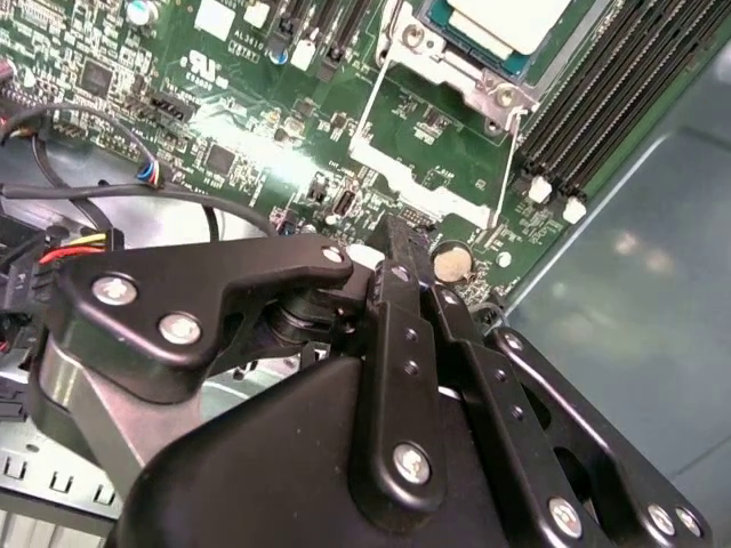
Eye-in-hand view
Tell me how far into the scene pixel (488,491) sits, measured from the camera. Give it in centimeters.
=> Somewhere near 7.4 cm.
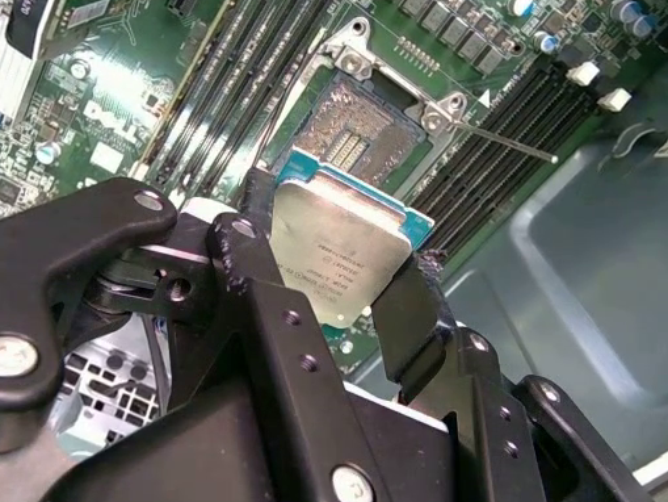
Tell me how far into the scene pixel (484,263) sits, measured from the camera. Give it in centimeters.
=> Somewhere near 27.6 cm.
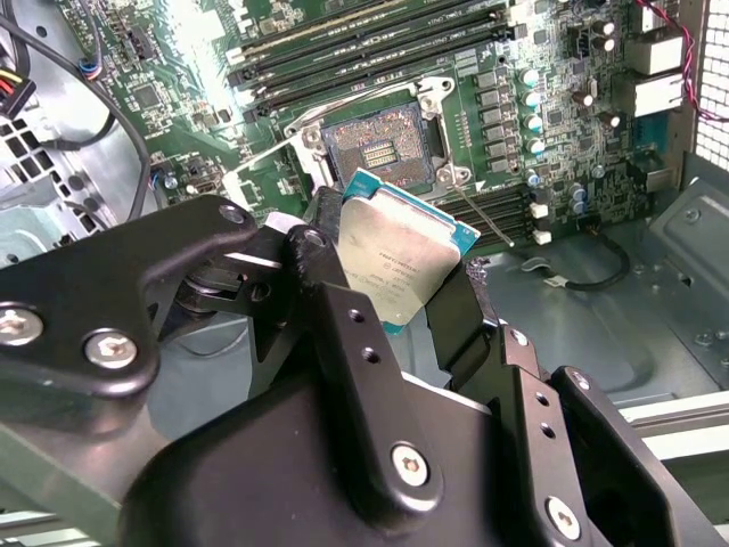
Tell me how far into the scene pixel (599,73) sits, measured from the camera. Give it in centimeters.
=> Somewhere near 25.0 cm.
